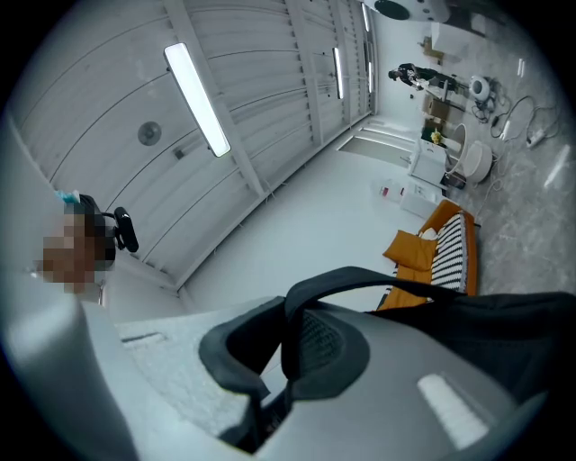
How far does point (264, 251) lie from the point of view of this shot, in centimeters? Approx. 181.5 cm.
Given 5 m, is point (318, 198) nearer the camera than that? Yes.
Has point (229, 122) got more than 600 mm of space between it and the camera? Yes.
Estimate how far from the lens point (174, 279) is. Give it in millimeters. Approx. 1603 mm.
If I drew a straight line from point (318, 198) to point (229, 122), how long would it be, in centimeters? Approx. 164.5 cm.
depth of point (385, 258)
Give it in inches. Approx. 53.6 in.
